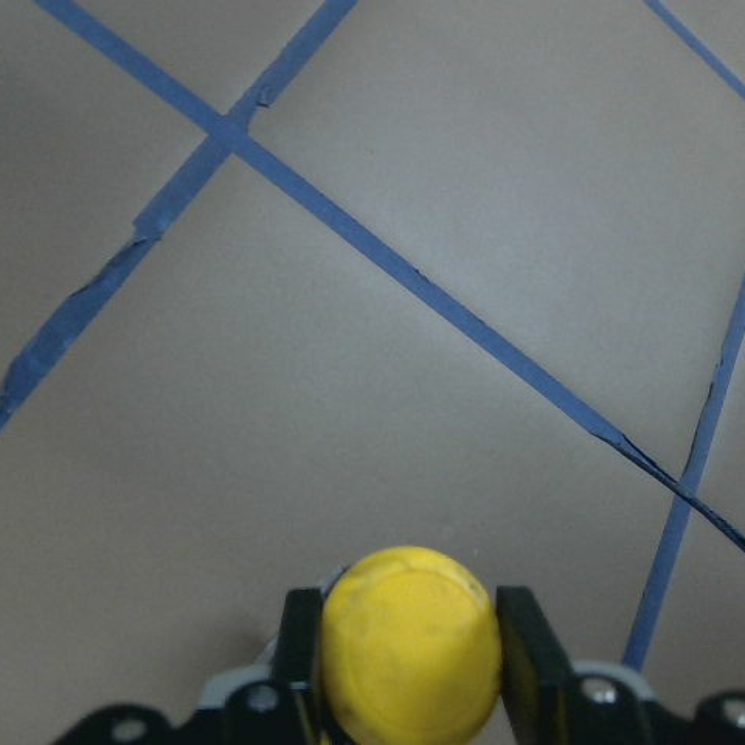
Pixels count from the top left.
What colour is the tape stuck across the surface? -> The tape is blue.
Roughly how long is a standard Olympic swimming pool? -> A standard Olympic swimming pool is 50 metres long.
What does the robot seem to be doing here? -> It seems to be grasping or placing a round-topped object on a taped surface.
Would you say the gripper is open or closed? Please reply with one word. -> Open
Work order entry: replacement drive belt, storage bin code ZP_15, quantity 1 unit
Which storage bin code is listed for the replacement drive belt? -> Bin code ZP_15
